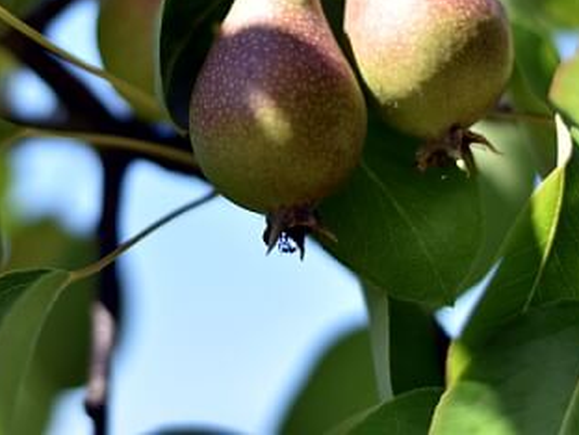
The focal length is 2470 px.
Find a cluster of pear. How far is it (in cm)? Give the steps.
Location: (307, 73)
Endpoints: (128, 99), (507, 32)
Size in the image = √((507 - 128)² + (99 - 32)²) = 385 px
Physical size ≈ 7.5 cm
Distance = focal length × physical size / size in the image = 2470 × 7.5 / 385 = 48.1 cm
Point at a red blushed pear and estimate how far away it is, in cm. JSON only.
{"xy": [279, 106], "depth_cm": 46.8}
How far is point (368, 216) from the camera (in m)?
0.512
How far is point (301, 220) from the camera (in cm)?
47.8
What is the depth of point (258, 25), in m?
0.483
